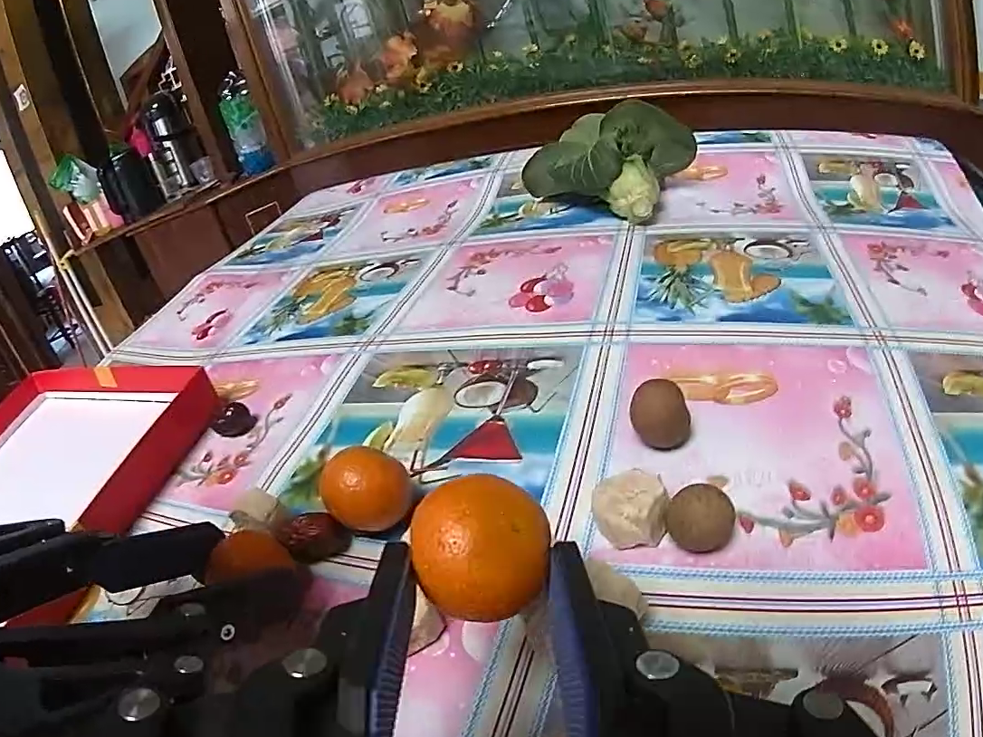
Query: Is the width of the orange seen at (480, 536) over 6.4cm?
Result: No
Query: With the leafy vegetable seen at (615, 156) as the reference, is the orange seen at (480, 536) down or up on screen?
Result: Down
Query: Would a robot that picked up the orange seen at (480, 536) and carried it to the leafy vegetable need to move it farther from the camera or closer to the camera?
Result: Farther
